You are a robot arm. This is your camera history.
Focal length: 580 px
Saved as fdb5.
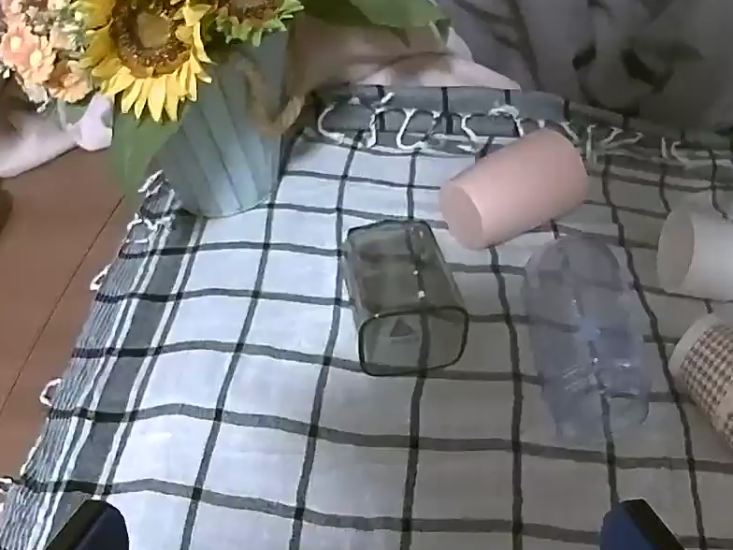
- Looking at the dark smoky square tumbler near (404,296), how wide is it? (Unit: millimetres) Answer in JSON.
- {"value_mm": 63}
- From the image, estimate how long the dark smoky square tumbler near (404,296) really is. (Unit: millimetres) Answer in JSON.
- {"value_mm": 104}
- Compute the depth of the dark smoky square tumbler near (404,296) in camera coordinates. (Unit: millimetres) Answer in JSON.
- {"value_mm": 332}
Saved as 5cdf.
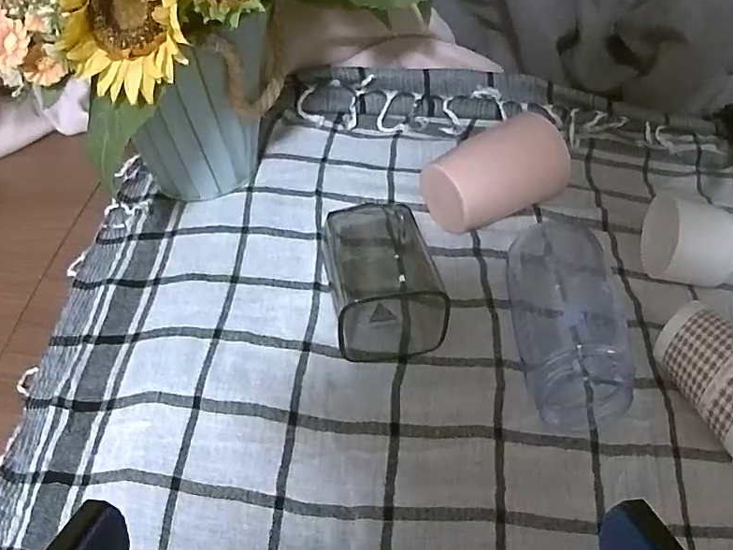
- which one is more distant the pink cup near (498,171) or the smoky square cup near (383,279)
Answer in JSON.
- {"value": "pink cup"}
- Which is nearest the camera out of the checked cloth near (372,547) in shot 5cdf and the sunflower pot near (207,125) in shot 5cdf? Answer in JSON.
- {"value": "checked cloth"}
